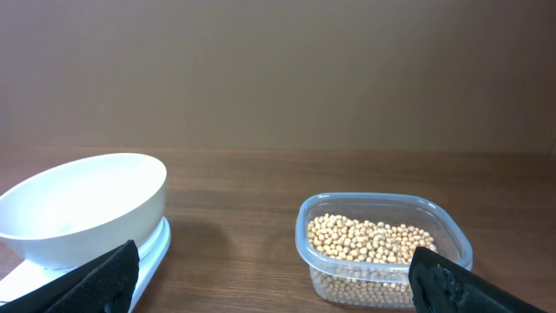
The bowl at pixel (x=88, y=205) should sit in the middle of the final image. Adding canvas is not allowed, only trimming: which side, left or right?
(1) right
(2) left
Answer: 1
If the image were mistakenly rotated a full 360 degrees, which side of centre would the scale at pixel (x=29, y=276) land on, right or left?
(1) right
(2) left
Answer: 2
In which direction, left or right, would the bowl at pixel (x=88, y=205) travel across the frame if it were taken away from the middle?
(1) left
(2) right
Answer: 1
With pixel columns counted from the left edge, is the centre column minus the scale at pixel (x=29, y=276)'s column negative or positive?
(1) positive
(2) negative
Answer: 1
